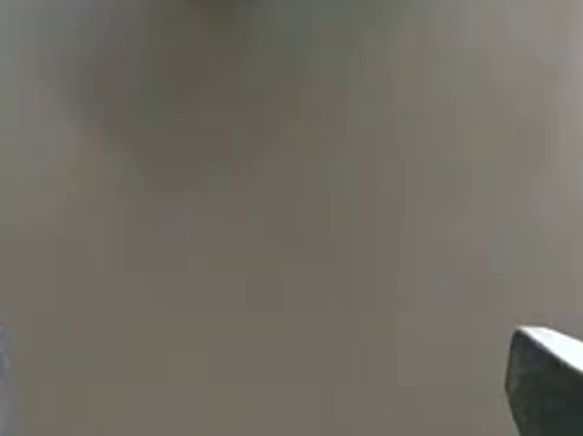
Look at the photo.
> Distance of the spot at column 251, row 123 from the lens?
Close to 12.4 inches.
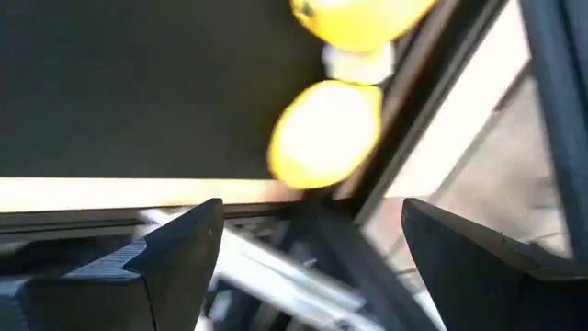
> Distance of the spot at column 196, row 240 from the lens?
Close to 3.2 inches.
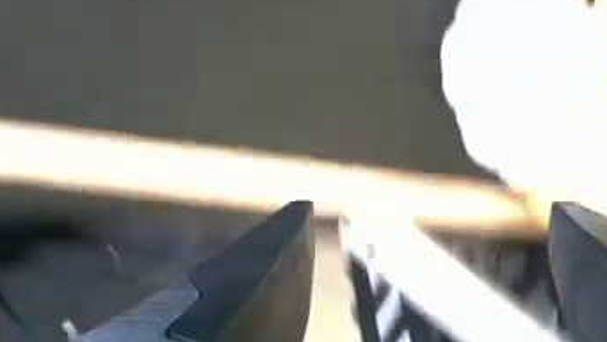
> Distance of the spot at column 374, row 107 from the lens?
Close to 9.2 inches.
